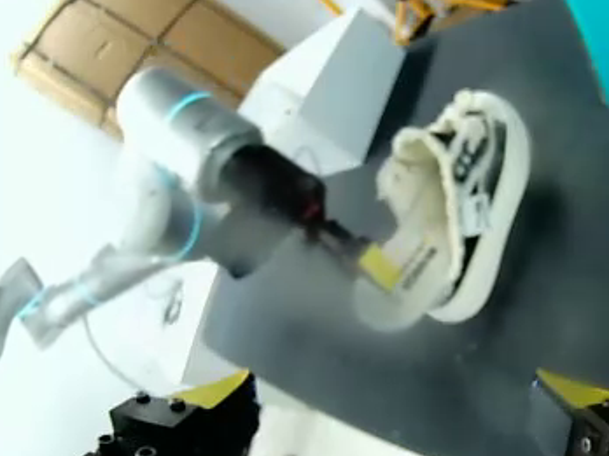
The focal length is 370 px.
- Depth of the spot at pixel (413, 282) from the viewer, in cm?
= 30.3
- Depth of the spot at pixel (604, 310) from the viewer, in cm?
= 20.9
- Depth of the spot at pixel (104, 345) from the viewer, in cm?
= 139.6
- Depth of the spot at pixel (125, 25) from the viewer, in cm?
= 136.3
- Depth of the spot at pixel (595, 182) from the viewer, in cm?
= 25.9
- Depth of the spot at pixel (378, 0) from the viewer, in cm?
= 209.3
